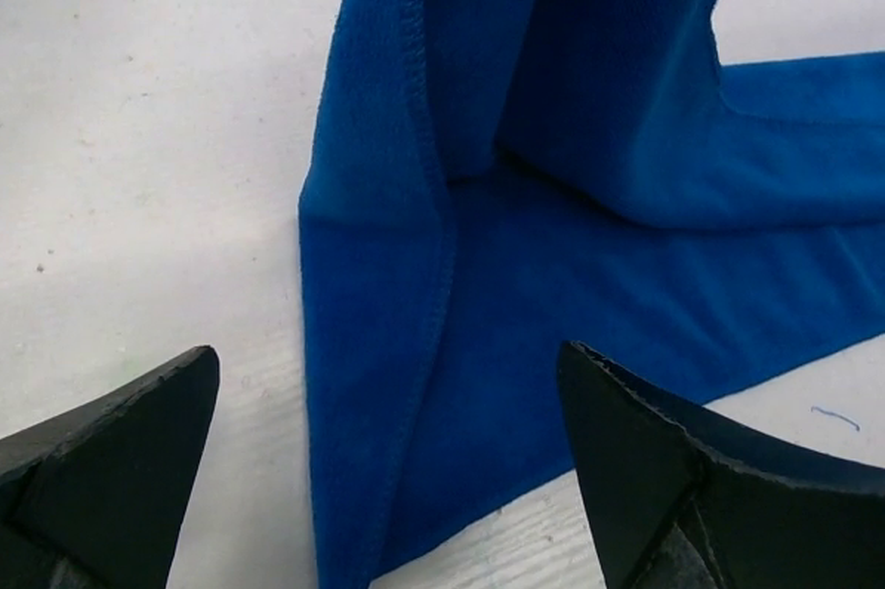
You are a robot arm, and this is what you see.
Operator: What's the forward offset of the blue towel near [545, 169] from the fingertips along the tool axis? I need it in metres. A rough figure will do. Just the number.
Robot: 0.10
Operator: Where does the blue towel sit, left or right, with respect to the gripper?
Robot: right
